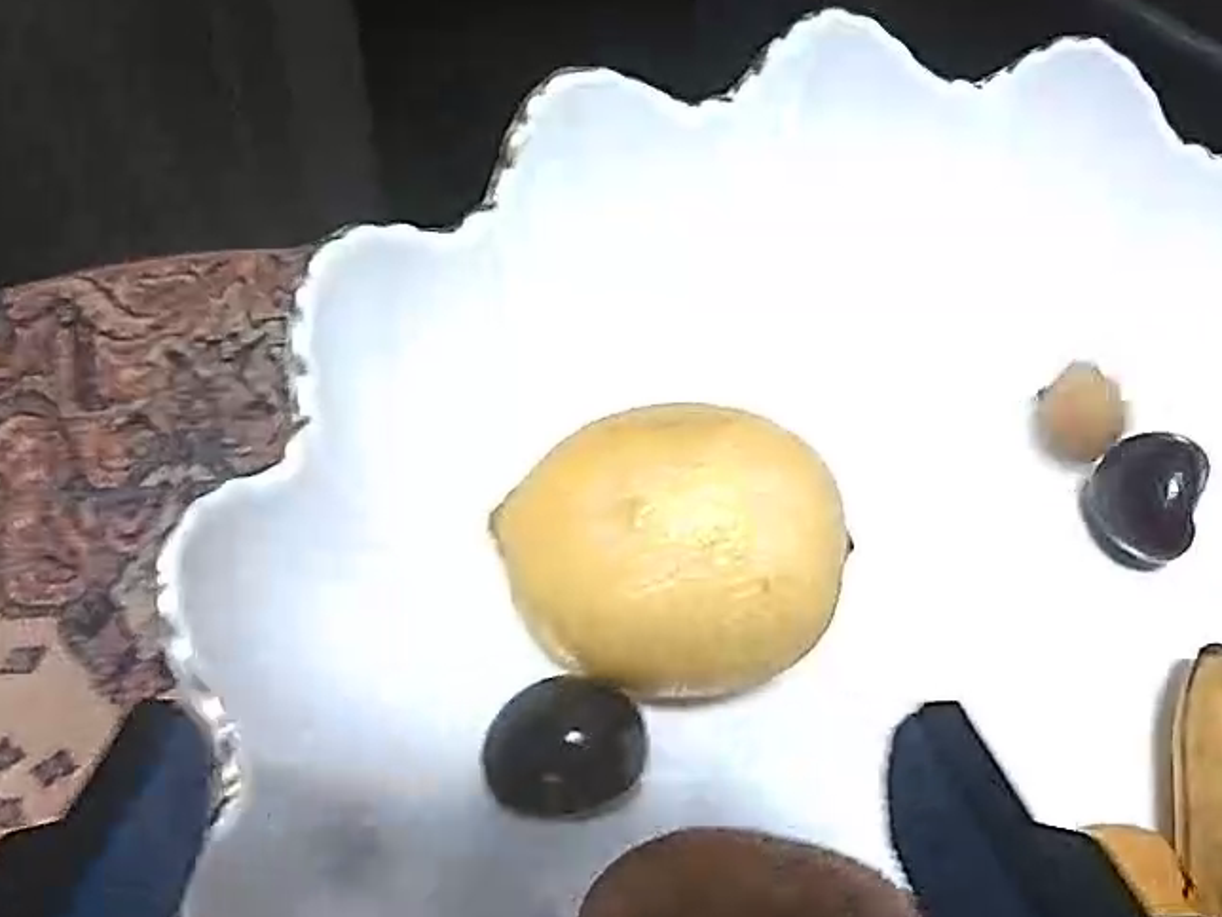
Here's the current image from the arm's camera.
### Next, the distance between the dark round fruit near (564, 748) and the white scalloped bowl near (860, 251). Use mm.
128 millimeters

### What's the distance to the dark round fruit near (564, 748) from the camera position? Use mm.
197 millimeters

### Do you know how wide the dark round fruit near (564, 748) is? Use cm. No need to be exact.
3 centimeters

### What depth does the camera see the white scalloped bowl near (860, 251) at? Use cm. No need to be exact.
25 centimeters

